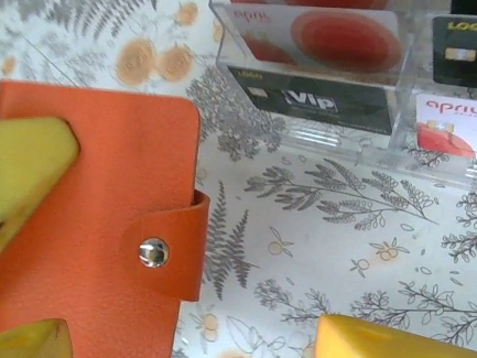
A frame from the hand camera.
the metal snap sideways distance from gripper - left: 12mm
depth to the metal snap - 139mm
